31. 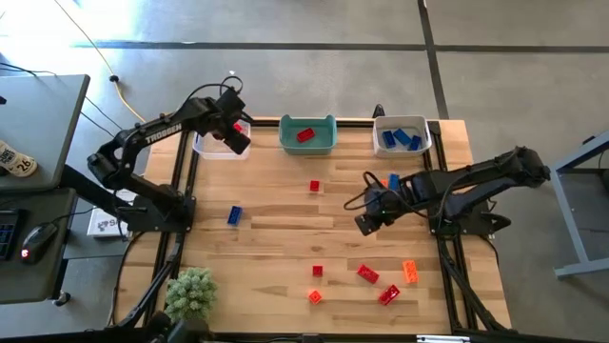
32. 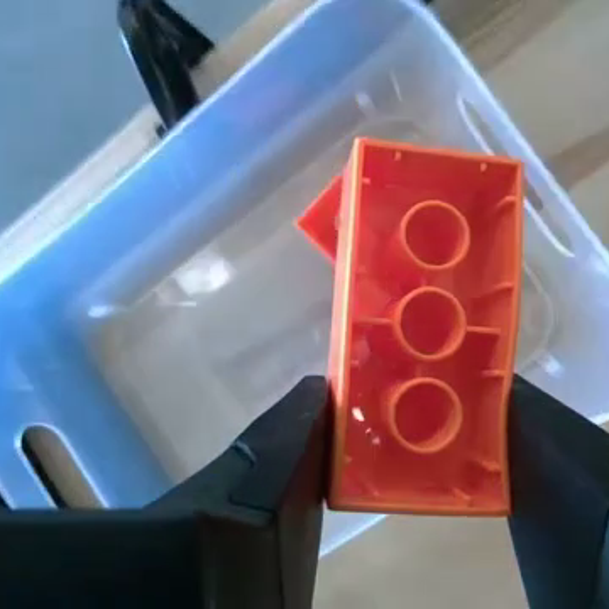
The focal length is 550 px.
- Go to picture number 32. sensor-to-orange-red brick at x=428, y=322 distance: 9.6 centimetres
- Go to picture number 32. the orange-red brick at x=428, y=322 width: 3.1 centimetres
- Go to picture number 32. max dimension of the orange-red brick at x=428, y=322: 6.2 centimetres
